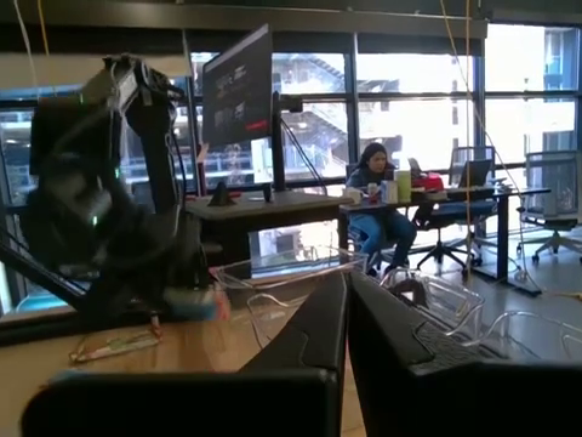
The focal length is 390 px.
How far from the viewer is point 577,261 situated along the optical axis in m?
3.548

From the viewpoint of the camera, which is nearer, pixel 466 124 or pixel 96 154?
pixel 96 154

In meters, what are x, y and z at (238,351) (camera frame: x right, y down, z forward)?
(-0.078, 0.199, 0.592)

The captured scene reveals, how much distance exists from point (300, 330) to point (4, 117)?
3.824 meters

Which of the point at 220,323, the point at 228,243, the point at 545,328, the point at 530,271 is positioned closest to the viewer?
the point at 220,323

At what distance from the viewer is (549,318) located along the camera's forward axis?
2.544 m

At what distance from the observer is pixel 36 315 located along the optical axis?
2.548 feet

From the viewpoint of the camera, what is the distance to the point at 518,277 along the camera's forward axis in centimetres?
329.3

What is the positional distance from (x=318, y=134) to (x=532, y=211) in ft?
6.954

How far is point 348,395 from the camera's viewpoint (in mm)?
454

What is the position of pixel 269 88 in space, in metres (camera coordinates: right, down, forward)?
(-0.060, -0.377, 1.141)

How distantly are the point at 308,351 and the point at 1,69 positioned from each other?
3.863 meters

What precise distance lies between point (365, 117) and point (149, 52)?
1972 mm

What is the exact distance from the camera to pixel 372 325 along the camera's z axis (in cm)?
7.3

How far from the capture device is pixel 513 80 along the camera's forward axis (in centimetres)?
408.6

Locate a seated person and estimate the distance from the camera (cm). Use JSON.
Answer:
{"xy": [371, 176], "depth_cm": 292.1}

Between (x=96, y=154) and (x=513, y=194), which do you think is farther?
(x=513, y=194)

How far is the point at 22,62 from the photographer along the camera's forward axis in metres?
3.069
